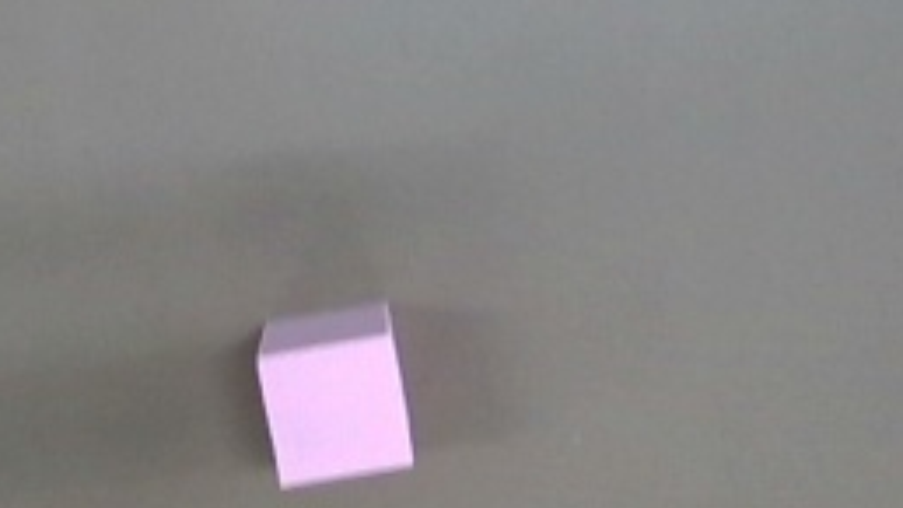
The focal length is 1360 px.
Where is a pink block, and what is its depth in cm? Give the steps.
Location: (334, 390)
Opposite edges: (320, 316), (347, 478)
Size in the image = sqrt((347 - 320)**2 + (478 - 316)**2) = 164 px
Physical size ~ 7.4 cm
Depth = focal length * physical size / size in the image = 1360 * 7.4 / 164 = 61.4 cm
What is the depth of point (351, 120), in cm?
64.0
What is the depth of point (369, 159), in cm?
64.2
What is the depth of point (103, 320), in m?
0.654
